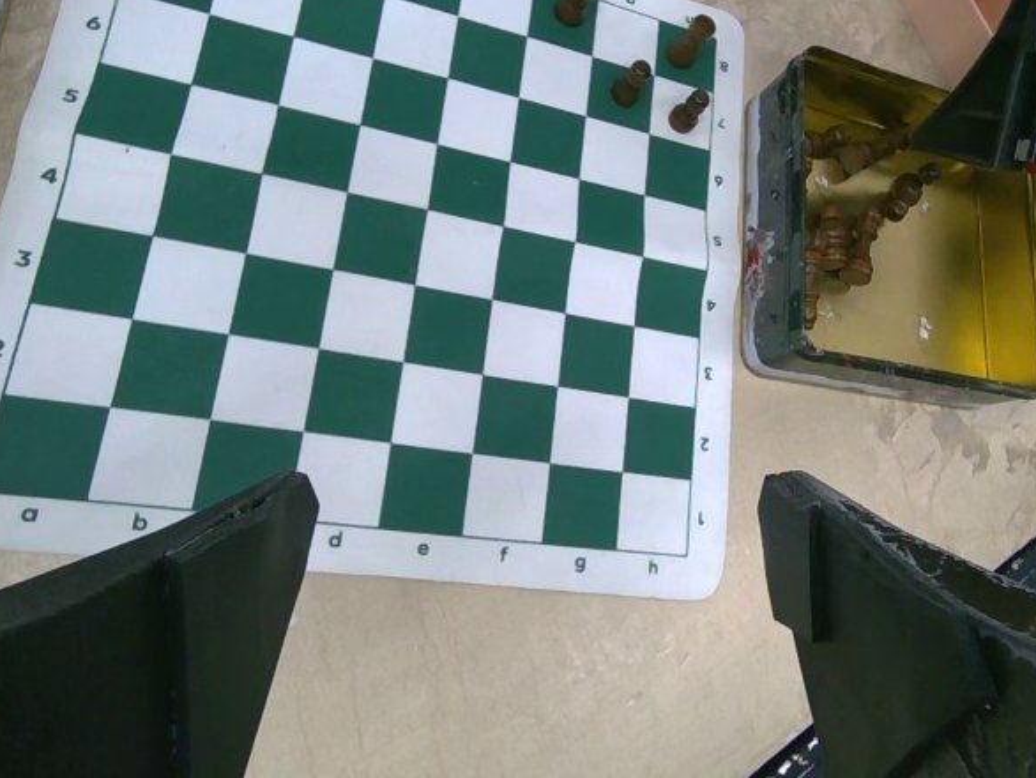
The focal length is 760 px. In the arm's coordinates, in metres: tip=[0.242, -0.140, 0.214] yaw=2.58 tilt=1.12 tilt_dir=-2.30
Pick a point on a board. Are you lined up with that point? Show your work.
Board: at (363, 260)
Where the gripper would land, going straight down: (414, 531)
Gap right in the picture: about -0.030 m
Gap up in the picture: about 0.119 m
Picture right, in the arm's axes = (cos(yaw), sin(yaw)) = (cos(2.58), sin(2.58)) = (-0.846, 0.533)
Picture up, in the arm's axes = (-sin(yaw), cos(yaw)) = (-0.533, -0.846)
Move = gap right * picture right + gap up * picture up = -0.030 * (-0.846, 0.533) + 0.119 * (-0.533, -0.846) = (-0.038, -0.117) m
Goal = tip + move = (0.242, -0.140) + (-0.038, -0.117) = (0.204, -0.257) m
Length of the move = sqrt((-0.038)^2 + (-0.117)^2) = 0.123 m
Lined up (within 0.02 m)? 0.123 >= 0.02, so no
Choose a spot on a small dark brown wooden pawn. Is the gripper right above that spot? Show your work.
Small dark brown wooden pawn: at (686, 45)
Where the gripper would land, going straight down: (414, 531)
Gap right in the picture: about 0.129 m
Gap up in the picture: about 0.261 m
Picture right, in the arm's axes = (cos(yaw), sin(yaw)) = (cos(2.58), sin(2.58)) = (-0.846, 0.533)
Picture up, in the arm's axes = (-sin(yaw), cos(yaw)) = (-0.533, -0.846)
Move = gap right * picture right + gap up * picture up = 0.129 * (-0.846, 0.533) + 0.261 * (-0.533, -0.846) = (-0.248, -0.152) m
Goal = tip + move = (0.242, -0.140) + (-0.248, -0.152) = (-0.006, -0.292) m
Length of the move = sqrt((-0.248)^2 + (-0.152)^2) = 0.291 m
Lined up (within 0.02 m)? 0.291 >= 0.02, so no
